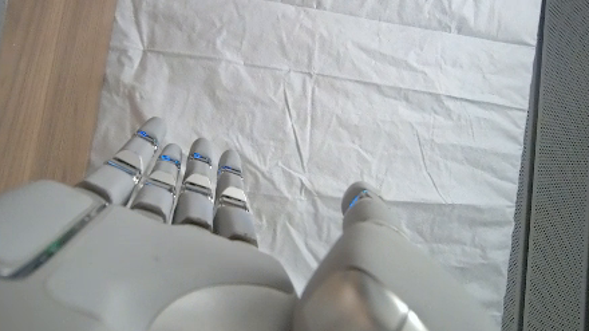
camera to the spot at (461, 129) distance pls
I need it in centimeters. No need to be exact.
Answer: 65
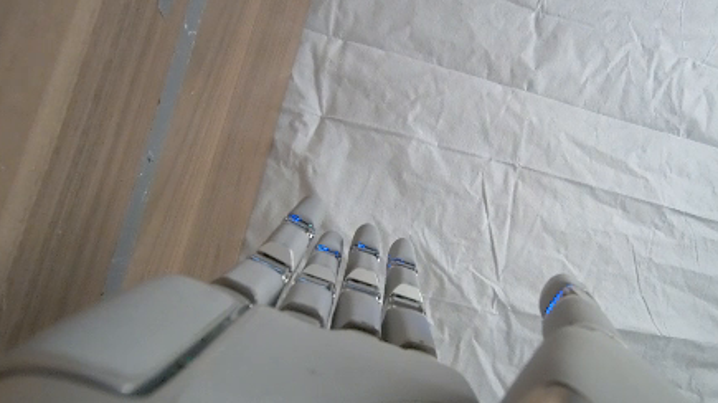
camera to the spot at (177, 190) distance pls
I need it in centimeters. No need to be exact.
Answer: 30
